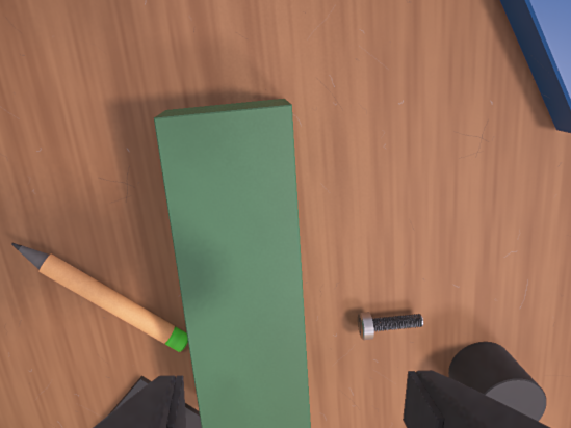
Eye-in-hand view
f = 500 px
- the block at pixel (x=239, y=266) in-plane gripper correction (mm; positive means right and up): (-16, +9)
- hand lateral shift for the cylinder at pixel (x=498, y=377) (mm; positive means right): +119
- the bolt at pixel (x=386, y=323) sideways distance from gripper (mm; positive means right): +65
- forward reach from the jaw tips to the bolt at pixel (x=386, y=323) (mm): 118
- gripper advance to level with the marker at pixel (x=105, y=297) (mm): 119
- the cylinder at pixel (x=498, y=377) approach-axis distance ahead of gripper (mm): 95
